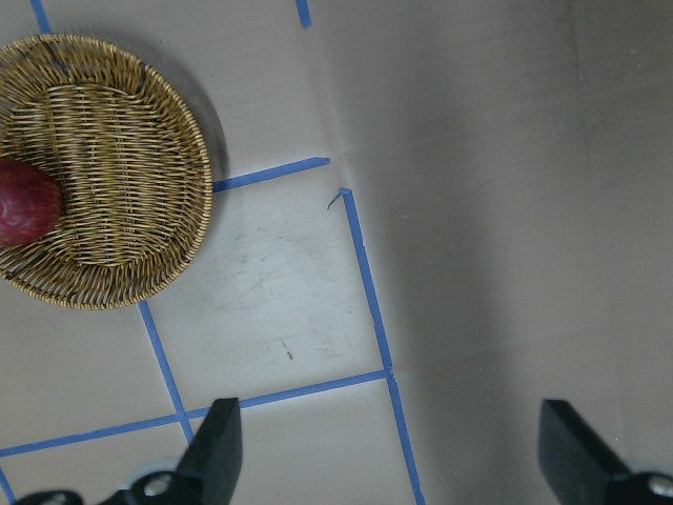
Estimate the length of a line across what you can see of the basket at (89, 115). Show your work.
Physical size ≈ 24.5 cm
Edges: (106, 42), (106, 308)
Apparent size = 308 − 42 = 266 px
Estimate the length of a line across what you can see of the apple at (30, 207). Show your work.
Physical size ≈ 7.1 cm
Edges: (30, 164), (30, 241)
Apparent size = 241 − 164 = 77 px
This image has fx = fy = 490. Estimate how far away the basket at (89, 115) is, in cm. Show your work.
Depth = focal length × physical size ÷ apparent size = 490 × 24.5 ÷ 266 = 45.1 cm
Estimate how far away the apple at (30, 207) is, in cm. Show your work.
Depth = focal length × physical size ÷ apparent size = 490 × 7.1 ÷ 77 = 45.2 cm
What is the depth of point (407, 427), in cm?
53.8
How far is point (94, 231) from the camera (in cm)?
48.5
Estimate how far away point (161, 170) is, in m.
0.469
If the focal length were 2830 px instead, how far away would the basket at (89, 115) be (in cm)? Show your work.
Depth = focal length × physical size ÷ apparent size = 2830 × 24.5 ÷ 266 = 260.7 cm
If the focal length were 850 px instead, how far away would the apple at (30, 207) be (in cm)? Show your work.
Depth = focal length × physical size ÷ apparent size = 850 × 7.1 ÷ 77 = 78.4 cm
